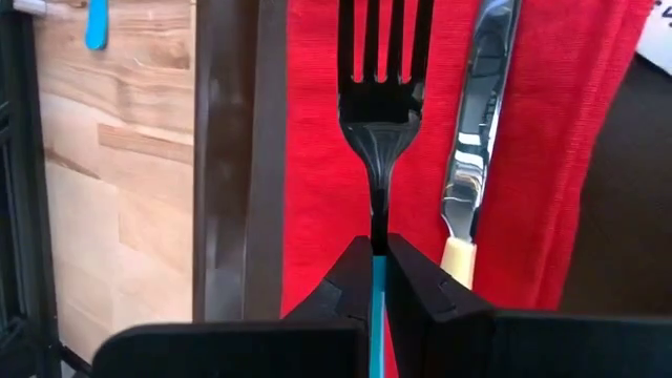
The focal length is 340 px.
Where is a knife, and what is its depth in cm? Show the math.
Location: (469, 161)
Edge pixels: (456, 137), (493, 144)
Span in pixels = √((493 - 456)² + (144 - 137)²) = 38 px
Physical span ≈ 1.3 cm
Distance = focal length · physical span / span in pixels = 340 · 1.3 / 38 = 11.6 cm
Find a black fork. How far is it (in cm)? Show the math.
Location: (379, 104)
Edge pixels: (340, 124), (418, 128)
Span in pixels = √((418 - 340)² + (128 - 124)²) = 78 px
Physical span ≈ 2.1 cm
Distance = focal length · physical span / span in pixels = 340 · 2.1 / 78 = 9.2 cm
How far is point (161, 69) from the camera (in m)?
0.210
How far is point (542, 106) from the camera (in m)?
0.104
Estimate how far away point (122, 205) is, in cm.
25.1
